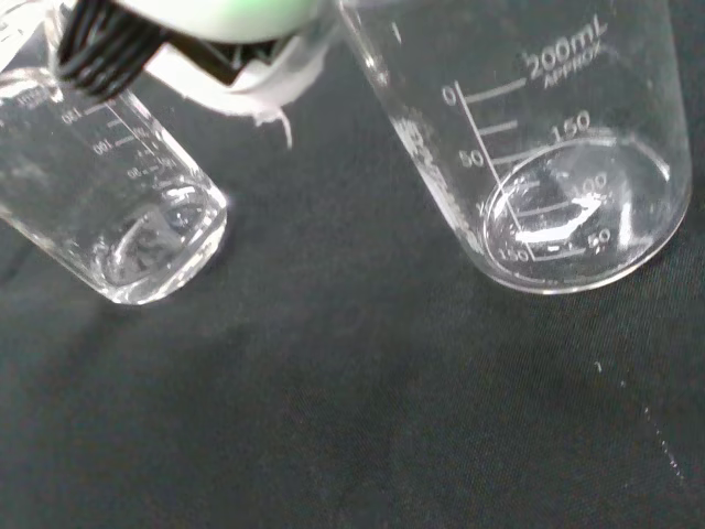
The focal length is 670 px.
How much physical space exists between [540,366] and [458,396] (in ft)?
0.073

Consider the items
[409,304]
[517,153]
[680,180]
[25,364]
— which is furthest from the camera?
[25,364]

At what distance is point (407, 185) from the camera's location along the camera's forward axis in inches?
9.31

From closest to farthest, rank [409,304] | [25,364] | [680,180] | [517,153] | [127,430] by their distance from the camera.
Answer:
1. [517,153]
2. [680,180]
3. [409,304]
4. [127,430]
5. [25,364]

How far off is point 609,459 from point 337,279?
0.104 m

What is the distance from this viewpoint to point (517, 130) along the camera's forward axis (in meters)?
0.142

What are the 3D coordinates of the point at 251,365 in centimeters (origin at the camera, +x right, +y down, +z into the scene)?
(-3.4, 3.2, 21.8)

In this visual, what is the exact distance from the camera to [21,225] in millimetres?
231

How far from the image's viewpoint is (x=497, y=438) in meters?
0.165

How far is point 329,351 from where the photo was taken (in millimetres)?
206

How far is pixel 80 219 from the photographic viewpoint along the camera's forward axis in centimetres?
24.1

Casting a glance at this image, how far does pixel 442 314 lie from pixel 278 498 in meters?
0.068

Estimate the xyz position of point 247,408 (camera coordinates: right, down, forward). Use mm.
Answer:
(-33, 44, 207)

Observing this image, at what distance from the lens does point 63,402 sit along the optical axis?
0.820 feet

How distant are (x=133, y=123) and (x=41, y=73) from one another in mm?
35

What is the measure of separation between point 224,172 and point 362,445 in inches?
6.27

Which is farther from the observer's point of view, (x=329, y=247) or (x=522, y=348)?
(x=329, y=247)

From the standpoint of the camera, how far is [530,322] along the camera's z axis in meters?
0.180

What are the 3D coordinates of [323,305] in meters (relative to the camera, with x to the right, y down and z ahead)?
(-0.011, 0.013, 0.219)

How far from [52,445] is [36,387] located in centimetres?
3.4

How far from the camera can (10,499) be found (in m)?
0.231

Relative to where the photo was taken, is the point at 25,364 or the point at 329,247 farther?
the point at 25,364

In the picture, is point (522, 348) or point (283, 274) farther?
point (283, 274)
